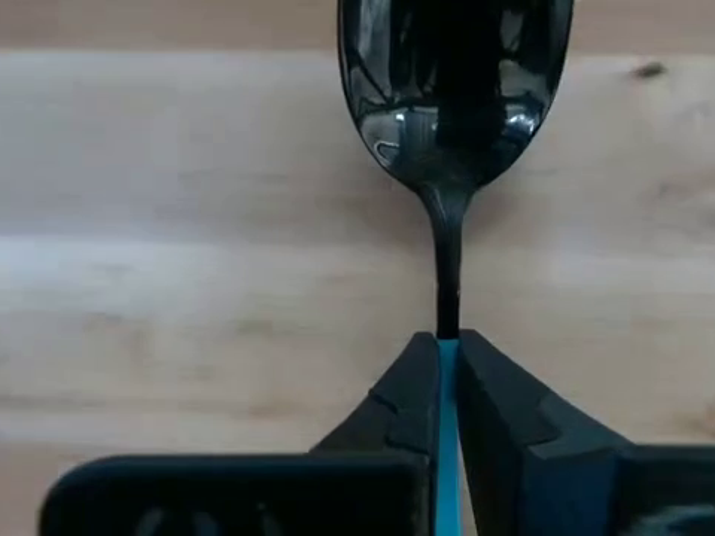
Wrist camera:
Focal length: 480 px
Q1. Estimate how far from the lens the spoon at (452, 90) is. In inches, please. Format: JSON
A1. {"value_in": 3.6}

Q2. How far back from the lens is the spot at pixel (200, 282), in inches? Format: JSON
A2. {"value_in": 5.1}

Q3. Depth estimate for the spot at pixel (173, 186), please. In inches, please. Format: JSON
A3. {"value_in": 5.0}

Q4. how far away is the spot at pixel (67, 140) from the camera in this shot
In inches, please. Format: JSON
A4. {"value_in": 5.1}

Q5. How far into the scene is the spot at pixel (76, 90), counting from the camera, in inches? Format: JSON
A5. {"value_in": 4.9}

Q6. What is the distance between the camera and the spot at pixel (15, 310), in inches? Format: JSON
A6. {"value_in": 5.5}

